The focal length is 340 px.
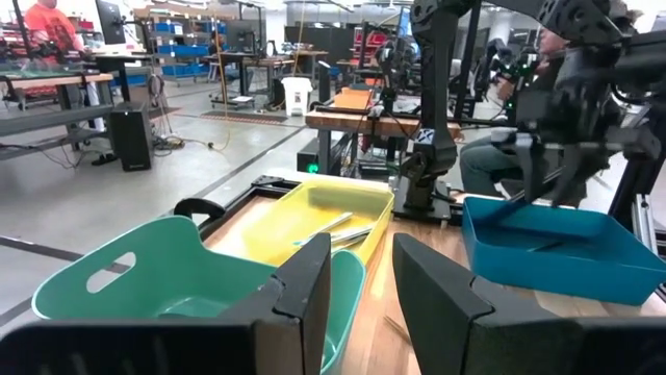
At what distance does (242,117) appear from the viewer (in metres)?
5.203

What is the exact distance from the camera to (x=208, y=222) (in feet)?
2.041

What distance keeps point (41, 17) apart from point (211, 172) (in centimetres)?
220.8

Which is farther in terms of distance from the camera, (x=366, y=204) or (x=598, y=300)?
(x=366, y=204)

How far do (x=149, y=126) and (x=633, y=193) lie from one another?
3.575 meters

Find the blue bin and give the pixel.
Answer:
(541, 245)

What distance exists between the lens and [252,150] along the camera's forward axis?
3791 millimetres

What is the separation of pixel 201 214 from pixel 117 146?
120.51 inches

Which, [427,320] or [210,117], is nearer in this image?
[427,320]

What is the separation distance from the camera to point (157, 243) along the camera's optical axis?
406 mm

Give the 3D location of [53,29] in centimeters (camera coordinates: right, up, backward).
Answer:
(-271.8, 154.8, -322.0)

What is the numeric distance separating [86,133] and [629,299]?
4260 millimetres

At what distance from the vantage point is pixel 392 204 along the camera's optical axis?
0.688 m

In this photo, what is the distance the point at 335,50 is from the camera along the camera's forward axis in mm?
5059

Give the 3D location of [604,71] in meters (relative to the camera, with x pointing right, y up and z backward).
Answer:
(0.314, 0.139, -0.389)

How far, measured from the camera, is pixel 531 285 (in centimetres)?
50.1

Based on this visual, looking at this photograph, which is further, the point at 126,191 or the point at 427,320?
the point at 126,191

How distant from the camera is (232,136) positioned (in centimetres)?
426.6
